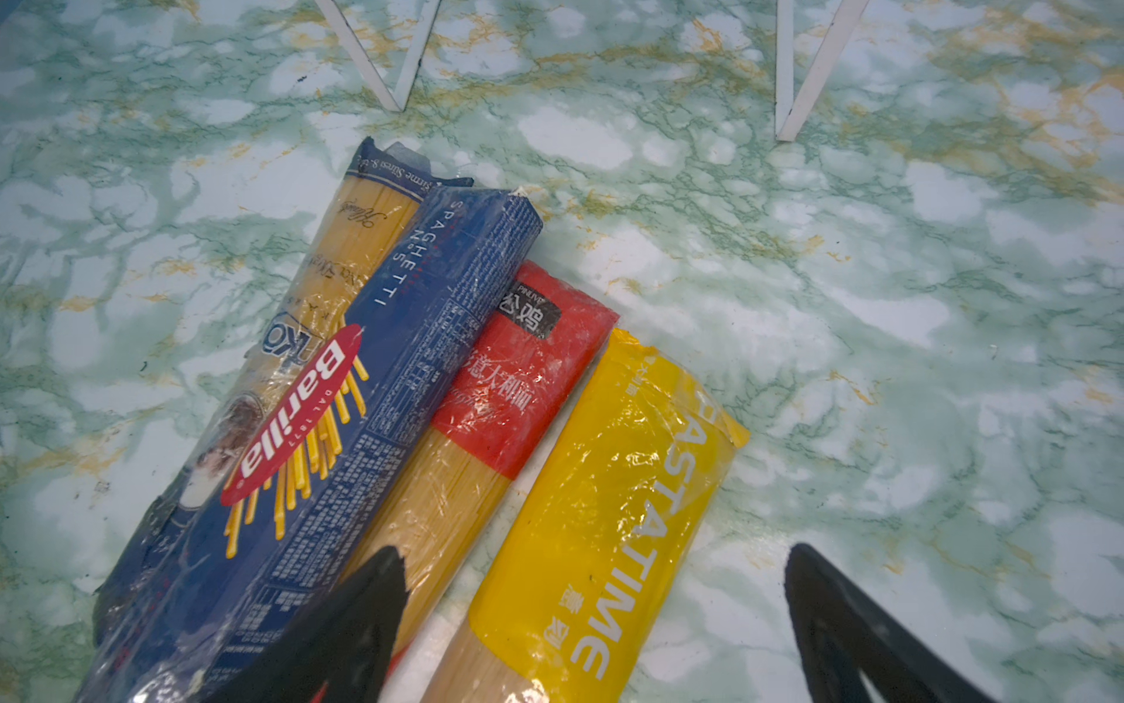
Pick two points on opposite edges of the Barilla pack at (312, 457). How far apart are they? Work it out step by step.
Actual span ≈ 6.2 cm
Edges: (263, 421), (379, 506)
Apparent span = √((379 - 263)² + (506 - 421)²) = 144 px
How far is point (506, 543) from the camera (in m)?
0.189
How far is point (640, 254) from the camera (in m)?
0.252
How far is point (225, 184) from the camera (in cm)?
28.9
